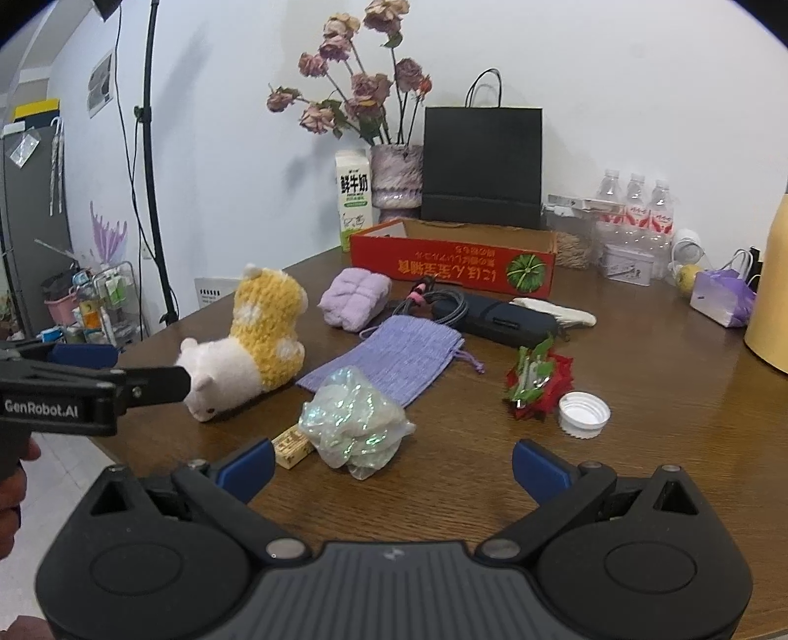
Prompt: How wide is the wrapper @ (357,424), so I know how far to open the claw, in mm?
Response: 61 millimeters

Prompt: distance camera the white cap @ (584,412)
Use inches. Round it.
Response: 10 inches

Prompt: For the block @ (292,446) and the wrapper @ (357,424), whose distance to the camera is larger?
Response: the block

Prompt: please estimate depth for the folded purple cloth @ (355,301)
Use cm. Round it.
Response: 40 centimeters

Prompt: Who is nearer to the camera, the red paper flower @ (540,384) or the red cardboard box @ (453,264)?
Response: the red paper flower

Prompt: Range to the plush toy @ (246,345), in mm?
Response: 274 millimeters

